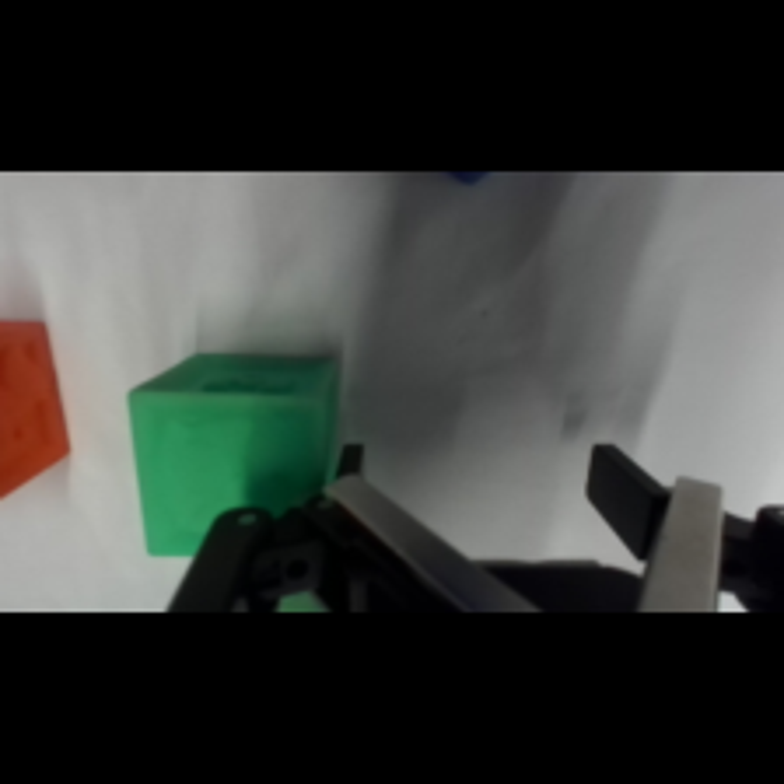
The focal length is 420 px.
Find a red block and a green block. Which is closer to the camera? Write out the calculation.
Red block: pixel (33, 435), depth ≈ 15.1 cm
Green block: pixel (215, 435), depth ≈ 11.7 cm
Depths: 11.7 < 15.1
Answer: green block
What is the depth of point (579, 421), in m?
0.184
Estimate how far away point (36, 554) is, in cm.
18.2
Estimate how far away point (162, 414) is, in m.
0.114
